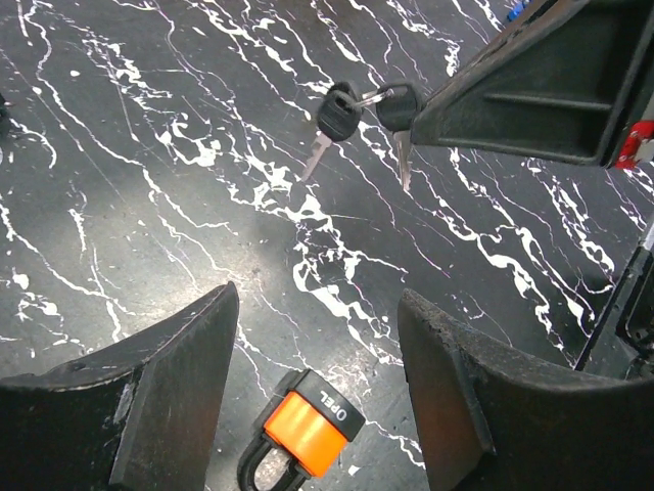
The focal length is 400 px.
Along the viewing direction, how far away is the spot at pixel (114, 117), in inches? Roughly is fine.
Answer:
11 inches
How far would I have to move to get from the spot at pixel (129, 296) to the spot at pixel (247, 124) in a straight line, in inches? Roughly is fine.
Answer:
6 inches
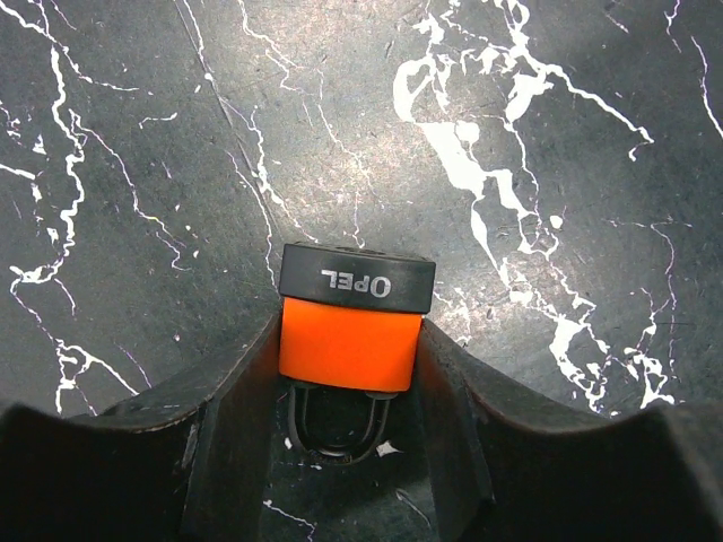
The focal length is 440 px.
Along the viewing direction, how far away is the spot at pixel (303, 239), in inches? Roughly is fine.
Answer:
6 inches
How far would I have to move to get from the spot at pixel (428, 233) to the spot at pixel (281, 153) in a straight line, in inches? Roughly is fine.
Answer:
2 inches
